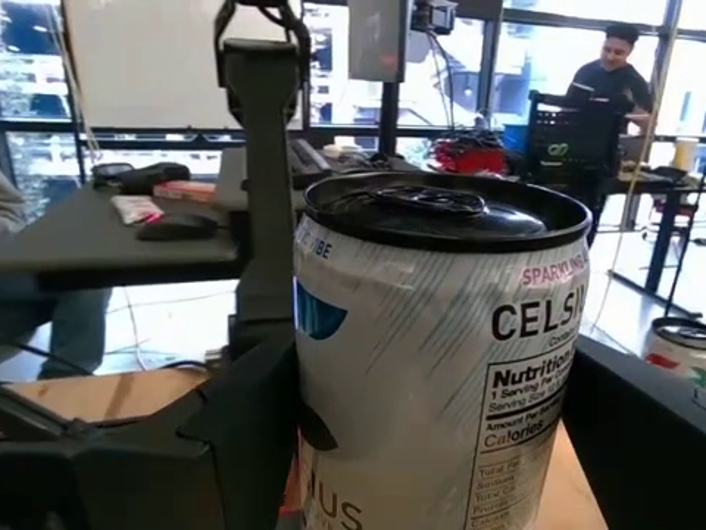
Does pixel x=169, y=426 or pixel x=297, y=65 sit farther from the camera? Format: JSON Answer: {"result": "pixel x=297, y=65"}
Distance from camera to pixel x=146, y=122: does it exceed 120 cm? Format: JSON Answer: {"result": true}
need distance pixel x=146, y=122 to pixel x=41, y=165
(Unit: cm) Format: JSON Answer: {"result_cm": 71.1}
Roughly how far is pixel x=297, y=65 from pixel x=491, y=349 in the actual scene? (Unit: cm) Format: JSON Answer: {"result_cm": 44.1}
